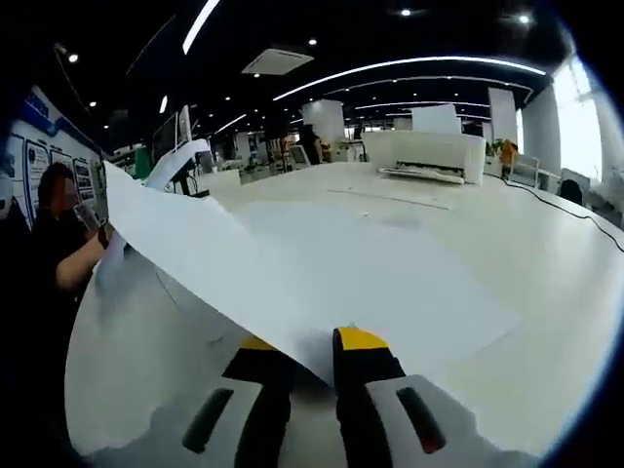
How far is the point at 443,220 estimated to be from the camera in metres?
0.256

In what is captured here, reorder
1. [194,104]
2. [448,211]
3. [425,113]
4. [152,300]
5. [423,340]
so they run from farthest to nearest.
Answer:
1. [194,104]
2. [425,113]
3. [448,211]
4. [152,300]
5. [423,340]

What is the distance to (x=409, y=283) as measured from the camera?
154 mm

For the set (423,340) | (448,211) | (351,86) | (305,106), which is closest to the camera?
(423,340)

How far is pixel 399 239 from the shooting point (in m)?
0.224

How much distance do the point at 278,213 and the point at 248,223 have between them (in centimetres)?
6.1

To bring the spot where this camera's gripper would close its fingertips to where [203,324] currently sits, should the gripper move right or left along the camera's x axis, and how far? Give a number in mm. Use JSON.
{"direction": "left", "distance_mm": 98}

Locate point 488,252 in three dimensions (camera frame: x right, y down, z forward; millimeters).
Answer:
(198, 17, 167)

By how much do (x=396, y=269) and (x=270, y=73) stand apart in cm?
413.8

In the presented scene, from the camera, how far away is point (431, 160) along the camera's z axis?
21.71 inches

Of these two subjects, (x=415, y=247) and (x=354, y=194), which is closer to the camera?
(x=415, y=247)

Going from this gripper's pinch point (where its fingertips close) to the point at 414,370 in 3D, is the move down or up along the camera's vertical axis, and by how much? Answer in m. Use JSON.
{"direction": "down", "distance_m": 0.019}

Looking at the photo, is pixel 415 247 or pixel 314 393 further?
pixel 415 247

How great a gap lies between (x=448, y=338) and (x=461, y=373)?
0.028 metres

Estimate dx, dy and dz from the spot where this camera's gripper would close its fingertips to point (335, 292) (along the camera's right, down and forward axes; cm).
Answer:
(0.7, -1.0, 3.1)

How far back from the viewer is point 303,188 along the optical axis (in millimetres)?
534

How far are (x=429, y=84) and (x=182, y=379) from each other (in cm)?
625.4

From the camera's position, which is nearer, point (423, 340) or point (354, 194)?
point (423, 340)

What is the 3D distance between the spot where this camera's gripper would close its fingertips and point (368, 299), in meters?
0.036

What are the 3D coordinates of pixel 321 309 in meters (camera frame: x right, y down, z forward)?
(0.006, 0.053, 0.144)

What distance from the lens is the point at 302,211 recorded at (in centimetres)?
36.1

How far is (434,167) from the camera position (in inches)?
22.32

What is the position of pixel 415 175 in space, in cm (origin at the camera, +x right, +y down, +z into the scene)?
(29.0, -17.4, 50.8)

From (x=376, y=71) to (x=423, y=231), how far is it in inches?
203.41

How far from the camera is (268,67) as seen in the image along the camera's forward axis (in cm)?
256.8

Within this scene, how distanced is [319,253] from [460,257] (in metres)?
0.153

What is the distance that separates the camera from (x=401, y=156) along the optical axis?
612 millimetres
